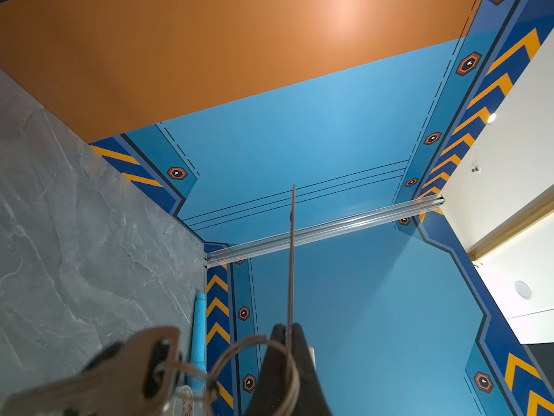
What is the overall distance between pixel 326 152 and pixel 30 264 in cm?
58.3

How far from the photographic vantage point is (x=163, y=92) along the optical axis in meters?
0.419

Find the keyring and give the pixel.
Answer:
[291,259]

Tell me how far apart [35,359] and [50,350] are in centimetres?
2.0

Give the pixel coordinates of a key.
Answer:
(107,378)

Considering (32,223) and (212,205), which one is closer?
(32,223)

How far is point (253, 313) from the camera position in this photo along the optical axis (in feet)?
2.815

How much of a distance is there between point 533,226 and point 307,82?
2.111 metres

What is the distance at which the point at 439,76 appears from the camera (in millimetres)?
478

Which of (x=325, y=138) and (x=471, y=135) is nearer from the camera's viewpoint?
(x=325, y=138)

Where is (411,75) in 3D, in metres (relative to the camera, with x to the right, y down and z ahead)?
(0.280, -0.257, 0.467)

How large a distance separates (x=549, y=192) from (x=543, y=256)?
47.8cm

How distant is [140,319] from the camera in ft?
1.675

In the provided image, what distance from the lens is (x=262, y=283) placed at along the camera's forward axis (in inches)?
35.54

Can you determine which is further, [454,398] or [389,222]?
[389,222]

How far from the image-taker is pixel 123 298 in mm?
482

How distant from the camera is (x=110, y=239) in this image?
0.480 meters

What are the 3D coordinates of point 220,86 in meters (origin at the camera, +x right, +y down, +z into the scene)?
(-0.102, -0.206, 0.425)

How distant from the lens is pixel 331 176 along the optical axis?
699 millimetres
